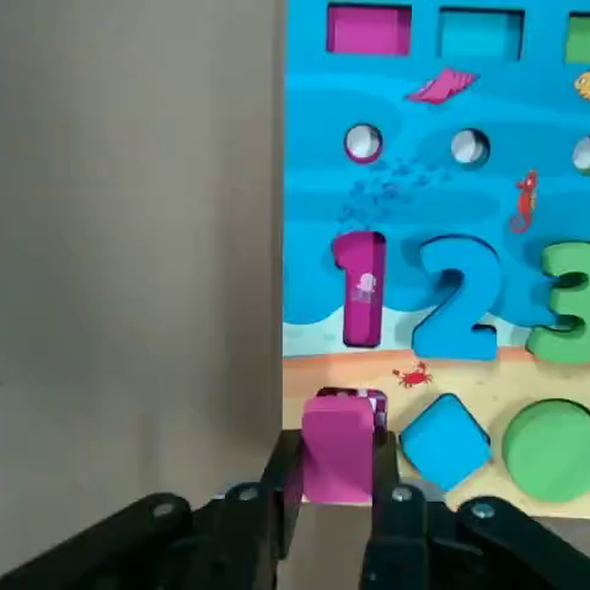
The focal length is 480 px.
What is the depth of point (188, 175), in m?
0.16
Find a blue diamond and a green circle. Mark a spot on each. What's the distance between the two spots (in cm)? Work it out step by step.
Blue diamond: pixel (448, 444), depth ≈ 17.0 cm
Green circle: pixel (556, 451), depth ≈ 16.9 cm
Offset across the image ≈ 3.9 cm
Depth offset = 17.0 - 16.9 = 0.1 cm
Distance = √(offset across the image² + depth offset²) = √(3.9² + 0.1²) = 3.9 cm
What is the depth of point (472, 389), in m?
0.17
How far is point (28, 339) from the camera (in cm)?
17.6
